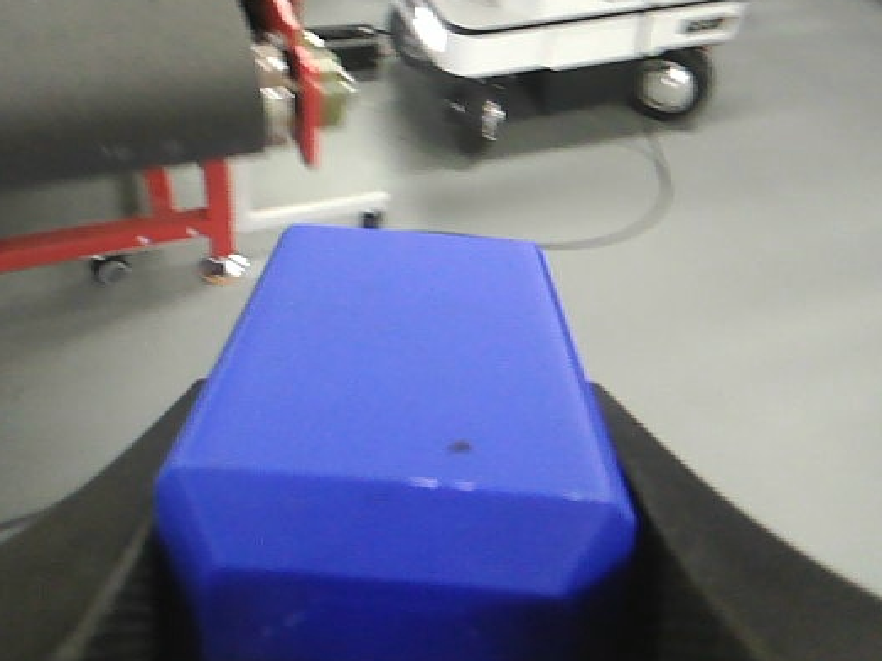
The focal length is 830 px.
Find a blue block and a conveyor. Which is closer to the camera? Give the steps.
Blue block: at (398, 413), depth ≈ 9.3 cm
Conveyor: at (31, 9), depth ≈ 64.7 cm
Depths: 9.3 < 64.7
Answer: blue block
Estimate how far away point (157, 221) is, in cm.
143.2
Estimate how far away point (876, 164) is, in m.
1.970
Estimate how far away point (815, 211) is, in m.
1.817
